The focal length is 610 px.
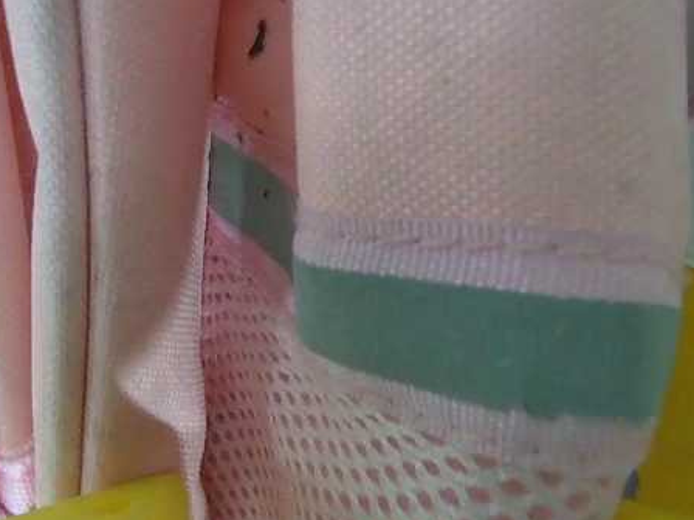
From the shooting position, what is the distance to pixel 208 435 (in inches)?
3.47

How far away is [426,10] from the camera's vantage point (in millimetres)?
61

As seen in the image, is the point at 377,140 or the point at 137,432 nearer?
the point at 377,140

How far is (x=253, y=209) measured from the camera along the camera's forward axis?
0.086 metres

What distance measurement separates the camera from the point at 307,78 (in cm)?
6.8

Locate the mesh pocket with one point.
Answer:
[401, 517]

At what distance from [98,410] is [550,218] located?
64 mm

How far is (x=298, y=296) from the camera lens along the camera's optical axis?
0.073 metres

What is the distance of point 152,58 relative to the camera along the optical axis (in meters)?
0.075

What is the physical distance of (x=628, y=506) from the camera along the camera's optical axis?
7.7cm

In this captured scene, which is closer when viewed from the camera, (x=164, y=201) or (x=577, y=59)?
(x=577, y=59)

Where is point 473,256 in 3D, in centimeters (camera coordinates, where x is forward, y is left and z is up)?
(6.3, -1.3, 0.0)

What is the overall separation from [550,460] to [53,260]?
6.5 centimetres

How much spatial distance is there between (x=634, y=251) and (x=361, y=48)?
0.114 feet

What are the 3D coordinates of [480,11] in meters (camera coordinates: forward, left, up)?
(0.060, -0.013, 0.024)

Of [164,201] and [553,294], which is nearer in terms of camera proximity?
[553,294]

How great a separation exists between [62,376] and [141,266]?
19 mm

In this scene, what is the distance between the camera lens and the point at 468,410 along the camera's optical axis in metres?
0.063
